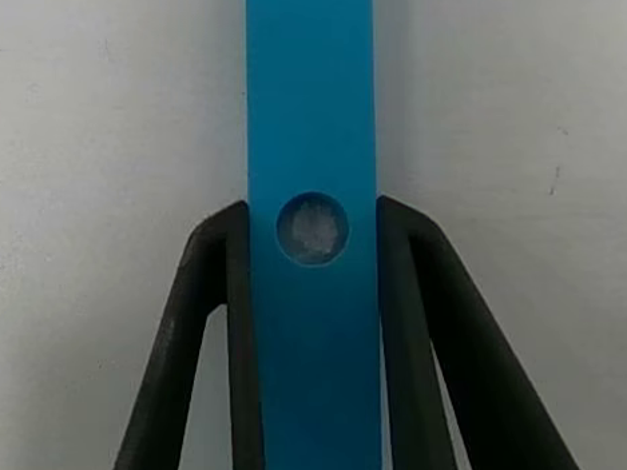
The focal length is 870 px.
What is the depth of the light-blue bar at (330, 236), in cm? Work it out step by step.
Physical size ≈ 1.7 cm
Endpoints: (250, 239), (375, 235)
Size in the image = √((375 - 250)² + (239 - 235)²) = 125 px
Depth = focal length · physical size / size in the image = 870 · 1.7 / 125 = 11.8 cm
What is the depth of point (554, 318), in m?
0.123
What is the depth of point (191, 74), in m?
0.124
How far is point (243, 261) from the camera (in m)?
0.114
